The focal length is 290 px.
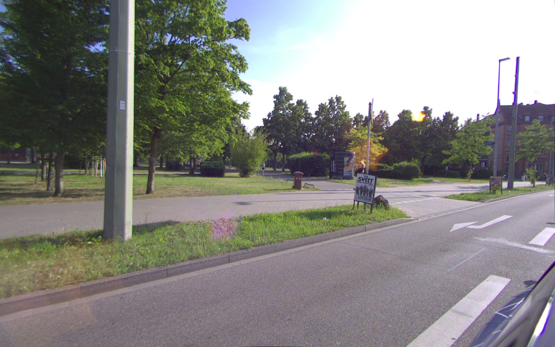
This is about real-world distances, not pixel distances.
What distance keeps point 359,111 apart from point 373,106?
47154 millimetres

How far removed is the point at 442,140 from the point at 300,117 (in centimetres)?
2730

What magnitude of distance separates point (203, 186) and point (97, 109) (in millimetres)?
8719

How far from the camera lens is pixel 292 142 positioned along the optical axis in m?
48.5

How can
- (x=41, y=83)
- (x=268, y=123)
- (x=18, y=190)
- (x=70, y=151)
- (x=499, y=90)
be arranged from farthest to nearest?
(x=268, y=123)
(x=499, y=90)
(x=18, y=190)
(x=70, y=151)
(x=41, y=83)

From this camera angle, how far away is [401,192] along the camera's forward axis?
1603cm

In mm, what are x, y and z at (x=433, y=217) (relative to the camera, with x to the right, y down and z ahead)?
(5162, 1468, 9267)

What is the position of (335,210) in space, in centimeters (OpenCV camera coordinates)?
(190, 120, 882)

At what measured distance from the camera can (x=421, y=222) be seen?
8270 mm

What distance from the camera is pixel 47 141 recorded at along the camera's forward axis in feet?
27.3

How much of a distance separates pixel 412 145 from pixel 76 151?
56.5 meters

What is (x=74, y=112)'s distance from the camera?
9.69 metres

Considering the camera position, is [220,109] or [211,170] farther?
[211,170]

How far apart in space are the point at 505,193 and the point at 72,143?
899 inches

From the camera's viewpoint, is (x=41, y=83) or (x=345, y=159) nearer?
(x=41, y=83)

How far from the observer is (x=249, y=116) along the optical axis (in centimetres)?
1379

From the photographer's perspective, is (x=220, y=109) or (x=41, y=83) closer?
(x=41, y=83)

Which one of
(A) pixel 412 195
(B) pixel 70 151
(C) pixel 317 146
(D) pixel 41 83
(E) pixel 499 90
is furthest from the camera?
(C) pixel 317 146

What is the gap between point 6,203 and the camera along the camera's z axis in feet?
25.4

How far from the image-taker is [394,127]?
175 feet

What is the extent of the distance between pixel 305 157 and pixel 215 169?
419 inches

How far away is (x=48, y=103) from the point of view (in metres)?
8.65

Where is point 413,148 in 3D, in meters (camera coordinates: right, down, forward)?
(25.41, -3.84, 52.26)
